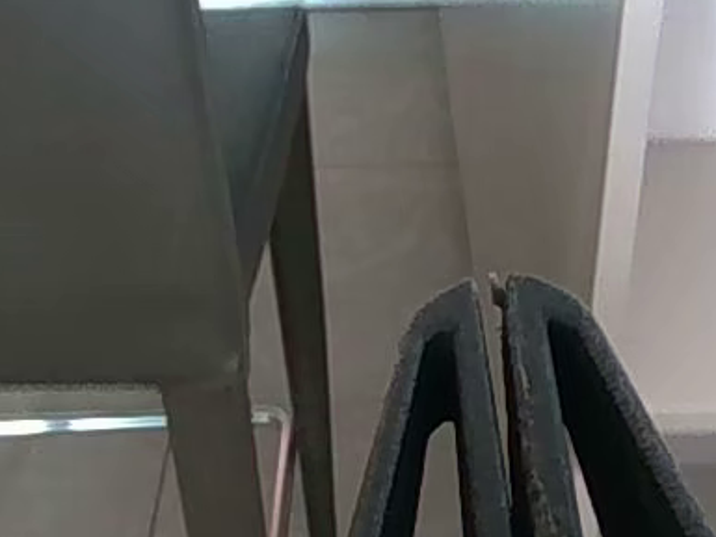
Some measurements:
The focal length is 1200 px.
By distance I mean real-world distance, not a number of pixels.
The vector from point (145, 255) to point (181, 32) has a length of 4.2 inches.
The camera's distance to point (571, 173) is greater than its distance to point (145, 255) by 4.7 inches.
Subtracting the depth of point (108, 218) from that of point (713, 366) gives 6.0 inches.
In the depth comparison of point (181, 32) and point (709, 270), the closer one is point (181, 32).
The depth of point (82, 51) is 19.4 inches.
From point (709, 270) to point (108, 218) it is 16.4 inches.
The distance of point (713, 366) from point (571, 173) is about 5.6 inches.
